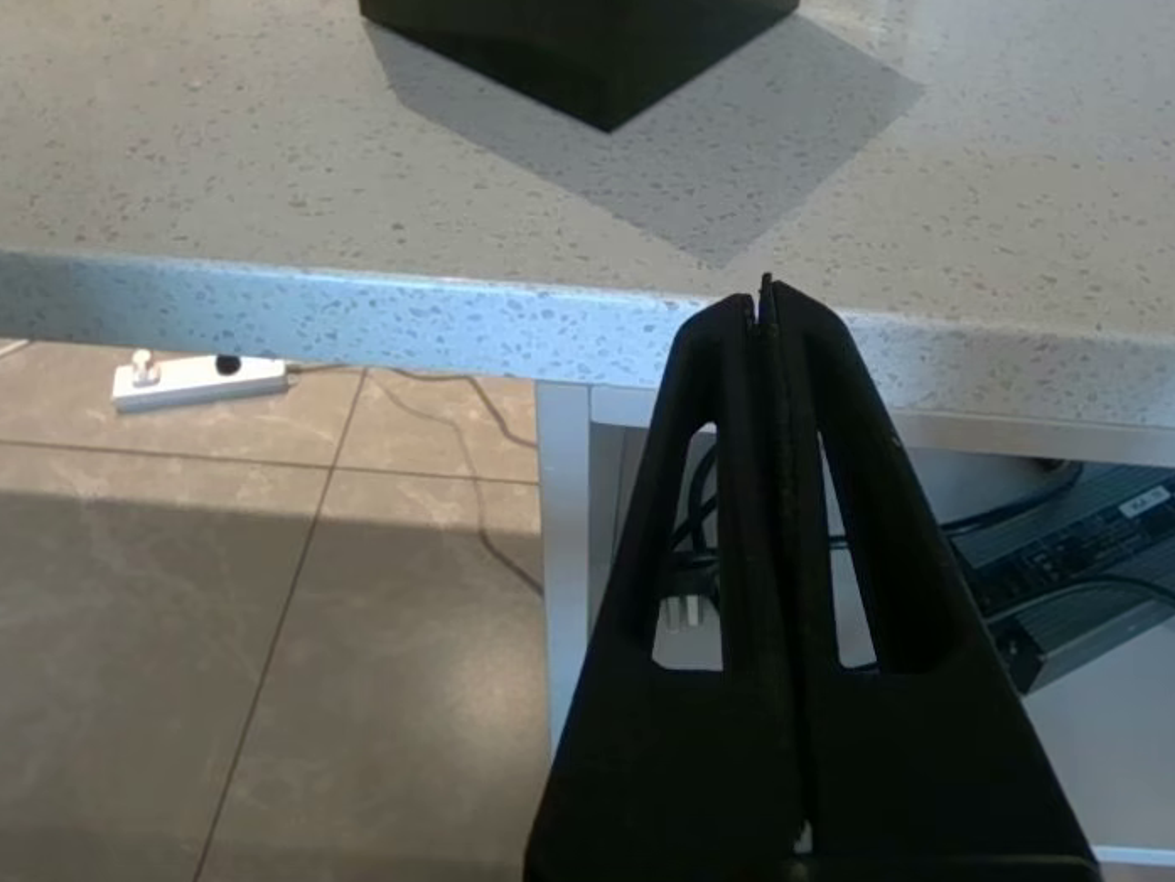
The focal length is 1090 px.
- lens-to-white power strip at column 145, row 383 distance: 136.1 centimeters.
